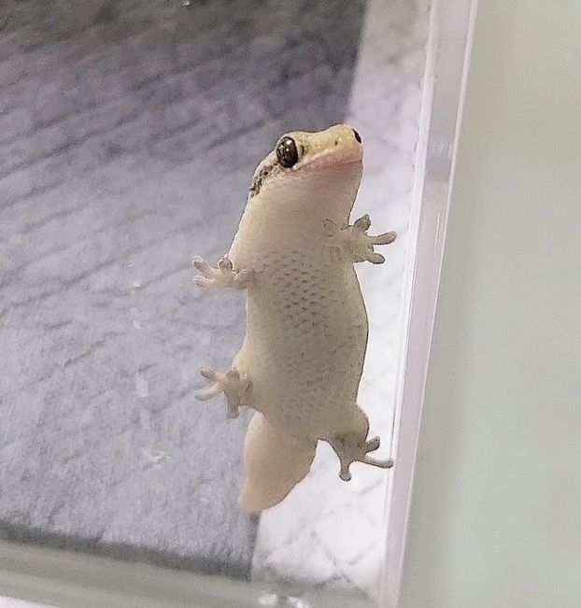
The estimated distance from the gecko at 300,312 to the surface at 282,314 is 3 millimeters.
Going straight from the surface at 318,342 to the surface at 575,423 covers 45 millimeters.
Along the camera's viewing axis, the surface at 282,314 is 221 millimeters out.
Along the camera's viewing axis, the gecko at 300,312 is 219 millimeters out.
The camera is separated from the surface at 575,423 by 231 millimeters.
